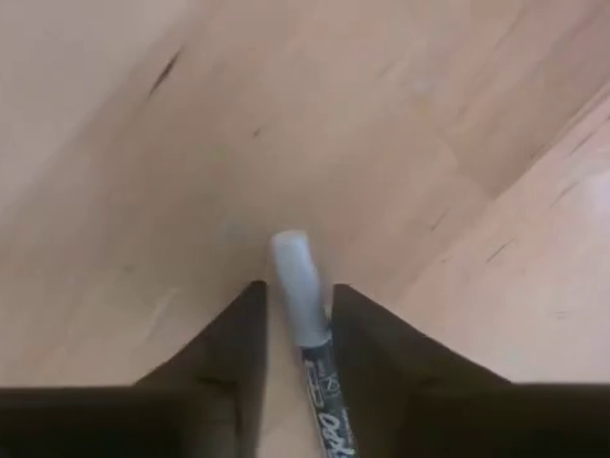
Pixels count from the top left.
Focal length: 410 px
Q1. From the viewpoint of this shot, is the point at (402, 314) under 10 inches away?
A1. Yes

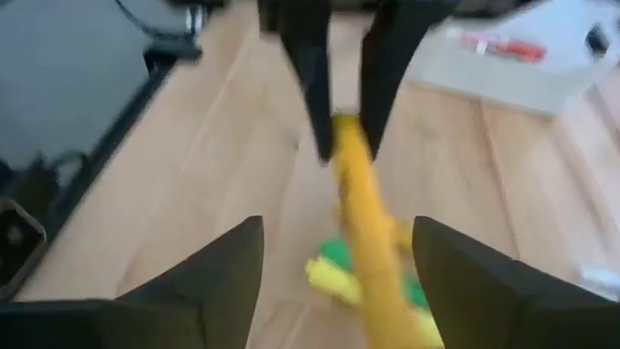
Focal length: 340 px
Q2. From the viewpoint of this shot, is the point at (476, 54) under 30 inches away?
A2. Yes

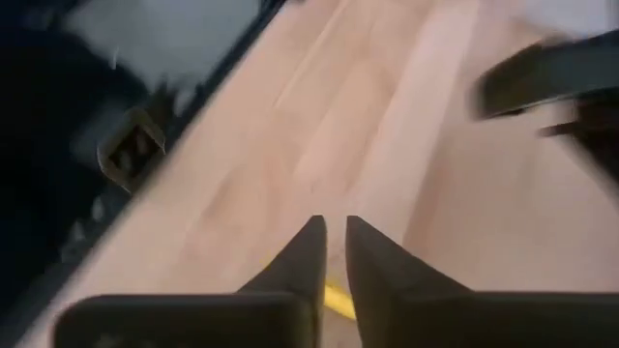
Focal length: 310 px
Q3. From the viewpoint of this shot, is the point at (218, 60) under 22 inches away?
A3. Yes

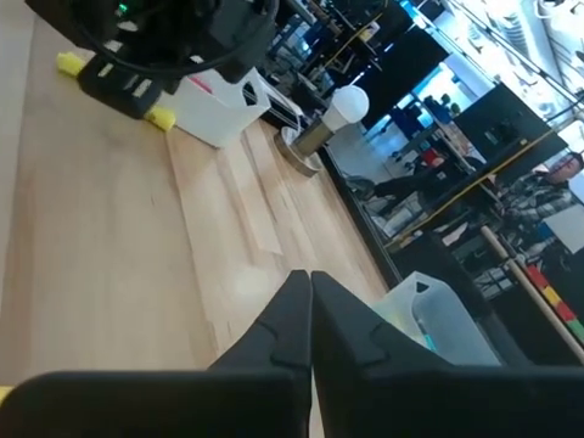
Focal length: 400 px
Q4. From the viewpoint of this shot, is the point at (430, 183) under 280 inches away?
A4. Yes

